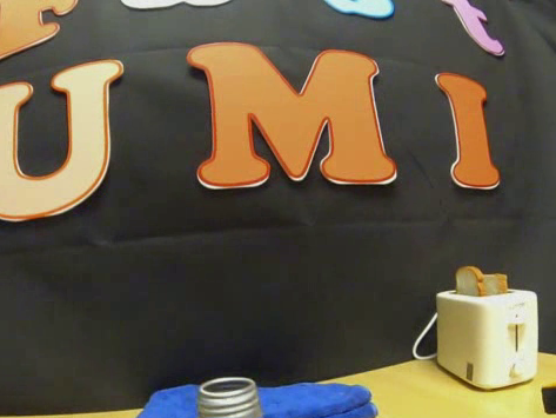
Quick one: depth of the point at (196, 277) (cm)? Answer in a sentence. In camera coordinates, the point at (196, 277) has a depth of 58.2 centimetres.
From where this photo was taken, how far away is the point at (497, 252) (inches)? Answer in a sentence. The z-distance from the camera to the point at (497, 252) is 28.0 inches.
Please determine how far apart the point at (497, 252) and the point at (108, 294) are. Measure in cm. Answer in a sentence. The distance of the point at (497, 252) from the point at (108, 294) is about 76.7 centimetres.
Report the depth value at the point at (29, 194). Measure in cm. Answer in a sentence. The depth of the point at (29, 194) is 51.0 centimetres.
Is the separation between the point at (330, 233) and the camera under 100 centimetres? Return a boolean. True
